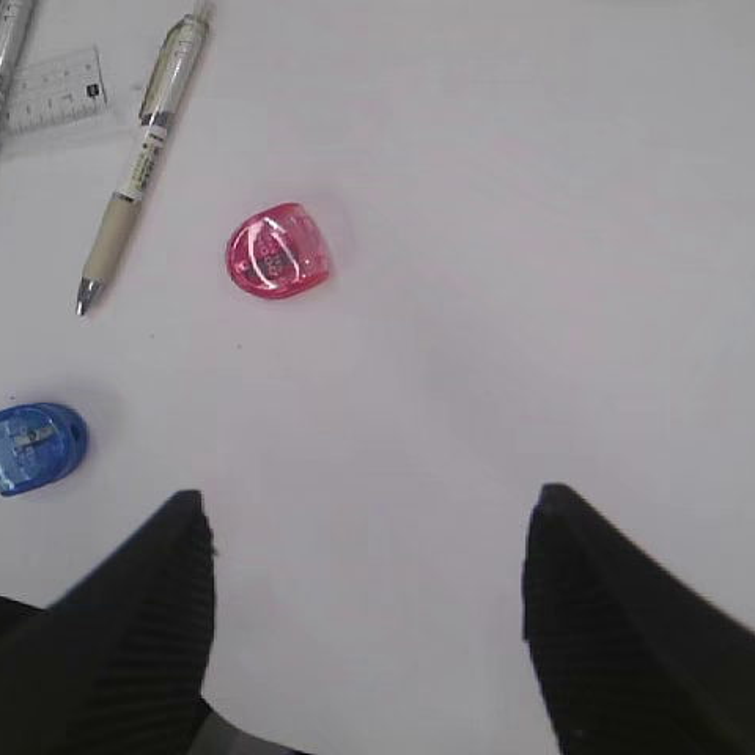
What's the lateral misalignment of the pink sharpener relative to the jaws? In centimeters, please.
Left 3.1 centimetres
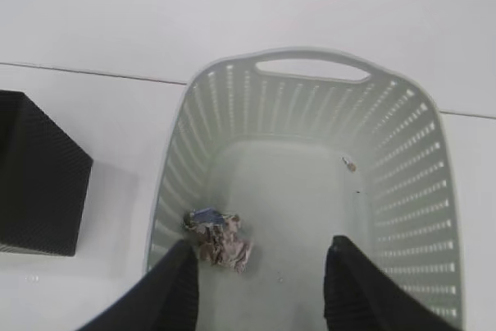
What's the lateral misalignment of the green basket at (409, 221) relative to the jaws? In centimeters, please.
Right 9.6 centimetres
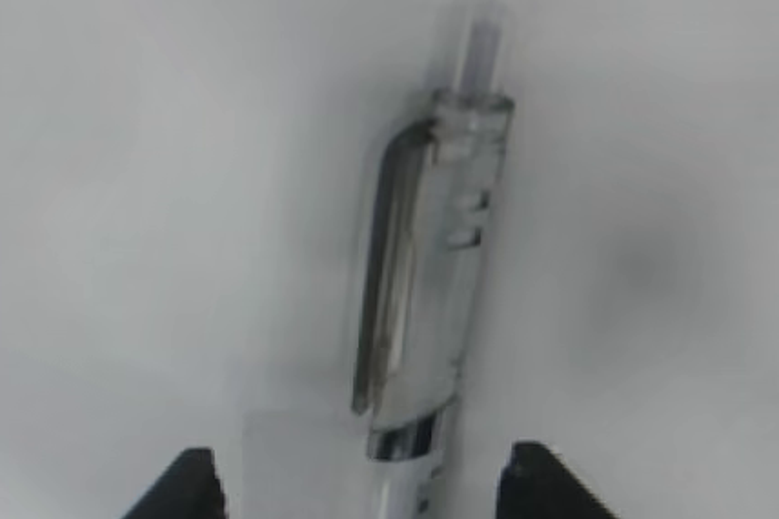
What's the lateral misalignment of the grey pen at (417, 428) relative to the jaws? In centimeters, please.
Right 0.9 centimetres
